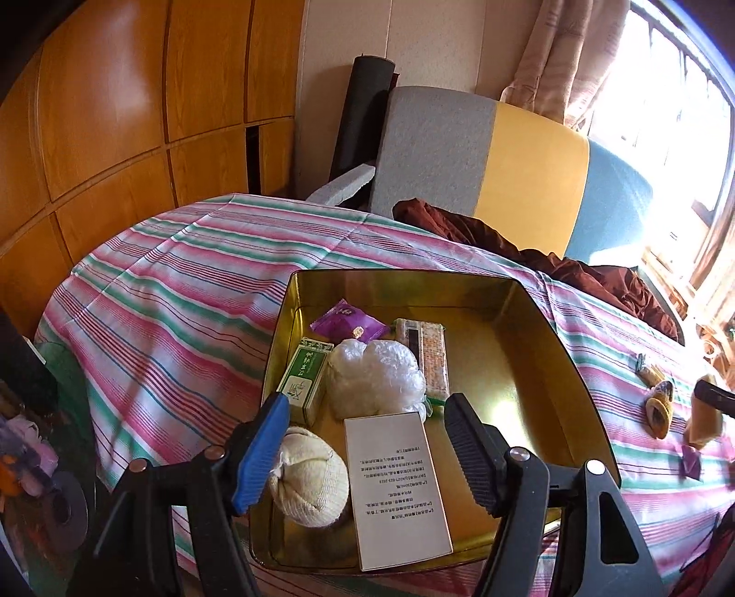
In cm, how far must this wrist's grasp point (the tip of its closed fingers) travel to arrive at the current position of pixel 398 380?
8.0

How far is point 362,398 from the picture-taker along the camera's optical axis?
8.09 inches

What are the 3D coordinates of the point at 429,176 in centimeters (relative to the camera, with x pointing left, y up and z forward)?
(-22.2, 50.1, 86.9)

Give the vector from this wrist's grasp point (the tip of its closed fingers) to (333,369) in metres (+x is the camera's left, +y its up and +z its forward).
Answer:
(0.025, -0.004, 0.092)

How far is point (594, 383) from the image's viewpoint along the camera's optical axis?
0.269 m

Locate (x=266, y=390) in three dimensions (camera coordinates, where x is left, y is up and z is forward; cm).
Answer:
(7.1, -4.9, 18.8)

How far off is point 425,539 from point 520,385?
205 mm

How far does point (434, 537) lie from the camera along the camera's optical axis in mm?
115

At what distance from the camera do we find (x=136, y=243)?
1.405 feet

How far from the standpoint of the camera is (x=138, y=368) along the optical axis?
0.759 ft

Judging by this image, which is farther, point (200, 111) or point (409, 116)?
point (409, 116)

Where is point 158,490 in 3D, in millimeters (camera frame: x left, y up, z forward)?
(61, -50, 55)

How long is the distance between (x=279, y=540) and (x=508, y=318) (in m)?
0.347

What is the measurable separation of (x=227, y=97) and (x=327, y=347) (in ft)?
3.229

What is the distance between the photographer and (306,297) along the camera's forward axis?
317 mm

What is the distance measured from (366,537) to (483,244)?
56.2 centimetres

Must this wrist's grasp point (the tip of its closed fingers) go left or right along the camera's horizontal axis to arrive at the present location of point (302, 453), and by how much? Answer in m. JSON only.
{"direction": "left", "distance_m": 0.032}

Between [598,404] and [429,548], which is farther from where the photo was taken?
[598,404]

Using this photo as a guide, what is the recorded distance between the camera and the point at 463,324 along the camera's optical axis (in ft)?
1.065

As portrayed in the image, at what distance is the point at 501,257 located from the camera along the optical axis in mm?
459

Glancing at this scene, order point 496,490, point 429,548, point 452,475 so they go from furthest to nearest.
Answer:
point 452,475 → point 429,548 → point 496,490

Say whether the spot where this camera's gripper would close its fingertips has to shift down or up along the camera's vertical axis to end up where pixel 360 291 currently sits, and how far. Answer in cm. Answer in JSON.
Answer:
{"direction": "up", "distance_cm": 6.9}

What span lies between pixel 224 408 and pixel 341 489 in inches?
5.73

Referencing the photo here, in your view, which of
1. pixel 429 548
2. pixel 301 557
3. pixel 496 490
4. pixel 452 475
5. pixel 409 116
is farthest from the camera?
pixel 409 116

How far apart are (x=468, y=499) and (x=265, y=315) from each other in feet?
0.916

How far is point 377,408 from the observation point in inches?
7.75
